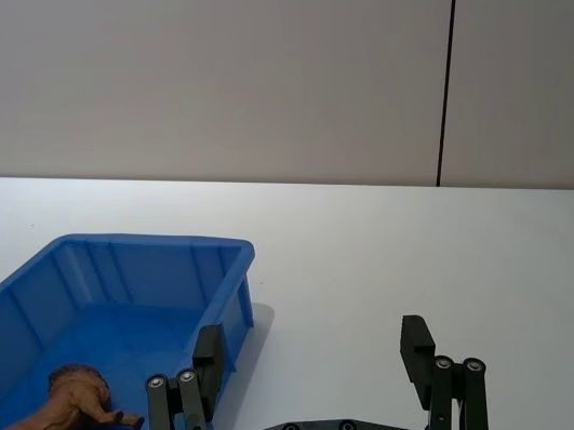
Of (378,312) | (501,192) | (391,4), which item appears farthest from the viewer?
(501,192)

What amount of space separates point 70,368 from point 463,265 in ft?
1.096

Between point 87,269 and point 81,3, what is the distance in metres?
0.346

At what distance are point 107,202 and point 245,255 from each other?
0.340m

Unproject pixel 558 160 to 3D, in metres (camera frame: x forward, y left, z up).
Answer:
(0.489, -0.320, 0.064)

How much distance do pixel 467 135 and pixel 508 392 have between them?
0.320 m

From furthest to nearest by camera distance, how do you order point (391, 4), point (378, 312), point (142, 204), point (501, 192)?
point (142, 204), point (501, 192), point (391, 4), point (378, 312)

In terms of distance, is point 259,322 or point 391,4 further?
point 391,4

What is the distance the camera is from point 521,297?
1.143 feet

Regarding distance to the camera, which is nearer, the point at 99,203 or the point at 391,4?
the point at 391,4

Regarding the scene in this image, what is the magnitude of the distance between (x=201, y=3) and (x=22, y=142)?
36.2 centimetres

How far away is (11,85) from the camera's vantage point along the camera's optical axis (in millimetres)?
601

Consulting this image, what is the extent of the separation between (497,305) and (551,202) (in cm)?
19.6

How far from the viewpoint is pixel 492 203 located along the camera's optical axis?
481 mm

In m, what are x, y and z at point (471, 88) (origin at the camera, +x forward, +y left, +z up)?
(0.474, -0.209, 0.143)

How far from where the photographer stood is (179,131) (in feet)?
1.921

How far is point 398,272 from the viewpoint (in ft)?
1.294

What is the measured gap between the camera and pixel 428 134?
513mm

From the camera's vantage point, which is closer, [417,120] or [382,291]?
[382,291]

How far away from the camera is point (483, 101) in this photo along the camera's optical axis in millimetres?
478

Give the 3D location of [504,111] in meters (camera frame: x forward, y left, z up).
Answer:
(0.478, -0.248, 0.118)

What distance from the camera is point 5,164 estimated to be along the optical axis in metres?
0.678

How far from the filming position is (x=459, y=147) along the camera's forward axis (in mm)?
511
